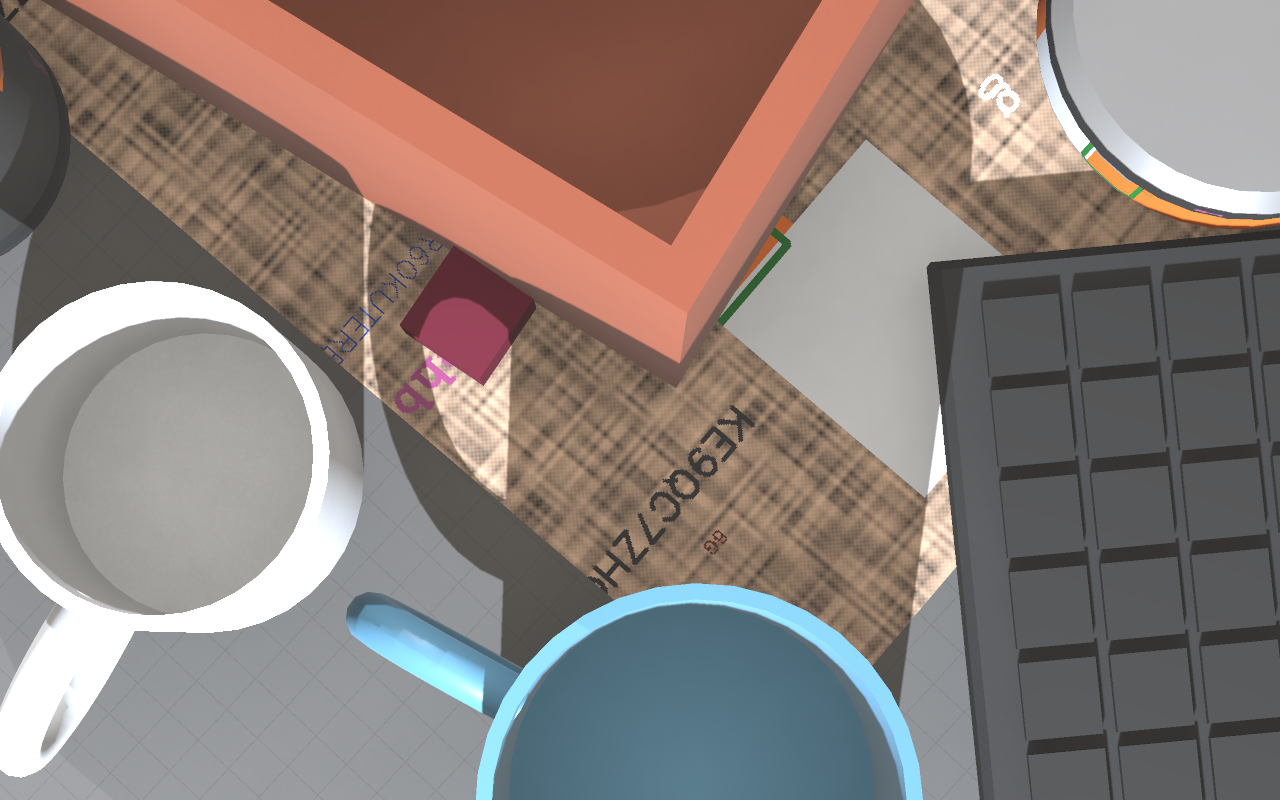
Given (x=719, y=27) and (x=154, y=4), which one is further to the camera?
(x=719, y=27)

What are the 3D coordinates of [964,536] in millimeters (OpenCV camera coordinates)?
(68, 29, 726)

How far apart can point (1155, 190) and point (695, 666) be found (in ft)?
0.45

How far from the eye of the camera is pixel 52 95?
28.55 inches

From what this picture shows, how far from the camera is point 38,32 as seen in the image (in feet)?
2.45

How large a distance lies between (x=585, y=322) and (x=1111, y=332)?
4.34 inches

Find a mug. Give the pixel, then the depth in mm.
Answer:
(667, 701), 732 mm

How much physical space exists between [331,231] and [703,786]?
0.467 feet

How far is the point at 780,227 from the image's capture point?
744mm

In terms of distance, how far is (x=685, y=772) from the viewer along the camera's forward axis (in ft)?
2.40

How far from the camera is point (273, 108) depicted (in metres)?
0.66

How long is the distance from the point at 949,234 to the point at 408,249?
0.380 feet

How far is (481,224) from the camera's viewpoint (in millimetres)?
639

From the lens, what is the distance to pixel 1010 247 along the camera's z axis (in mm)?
743

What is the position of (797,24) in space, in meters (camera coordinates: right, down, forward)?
(0.034, -0.080, 0.744)

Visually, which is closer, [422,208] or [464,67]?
[422,208]

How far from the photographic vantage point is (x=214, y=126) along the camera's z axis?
2.444ft
